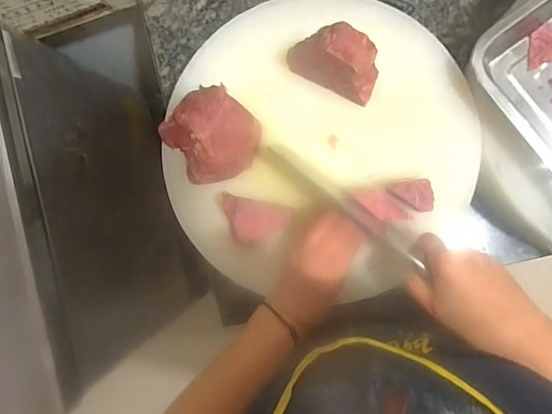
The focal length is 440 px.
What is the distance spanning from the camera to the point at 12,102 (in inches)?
24.48

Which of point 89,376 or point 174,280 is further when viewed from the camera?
point 174,280

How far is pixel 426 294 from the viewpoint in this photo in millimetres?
421

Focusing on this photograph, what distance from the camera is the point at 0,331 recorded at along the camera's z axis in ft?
1.945

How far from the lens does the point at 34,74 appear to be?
0.696 m

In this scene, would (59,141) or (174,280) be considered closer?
(59,141)

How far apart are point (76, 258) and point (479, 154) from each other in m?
0.600

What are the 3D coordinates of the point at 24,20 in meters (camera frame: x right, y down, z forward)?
(-0.415, -0.308, 0.693)

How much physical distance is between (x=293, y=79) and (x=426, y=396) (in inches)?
15.30

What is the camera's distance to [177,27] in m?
0.646

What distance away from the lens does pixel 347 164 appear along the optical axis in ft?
1.735

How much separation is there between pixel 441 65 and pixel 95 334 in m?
0.642

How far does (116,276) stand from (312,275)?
0.491m

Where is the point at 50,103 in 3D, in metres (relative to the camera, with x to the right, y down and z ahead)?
(-0.380, -0.175, 0.717)

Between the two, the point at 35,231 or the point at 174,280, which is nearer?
the point at 35,231

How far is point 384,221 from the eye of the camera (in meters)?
0.499

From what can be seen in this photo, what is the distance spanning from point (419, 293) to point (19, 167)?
54.1 cm

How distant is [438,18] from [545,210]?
0.957ft

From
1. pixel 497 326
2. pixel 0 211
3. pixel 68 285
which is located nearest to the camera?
pixel 497 326

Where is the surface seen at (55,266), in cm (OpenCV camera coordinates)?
(-32.6, 8.8, 64.2)

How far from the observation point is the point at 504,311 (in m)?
0.376

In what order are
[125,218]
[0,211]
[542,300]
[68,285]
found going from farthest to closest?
[542,300]
[125,218]
[68,285]
[0,211]

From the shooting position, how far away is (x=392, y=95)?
523 mm
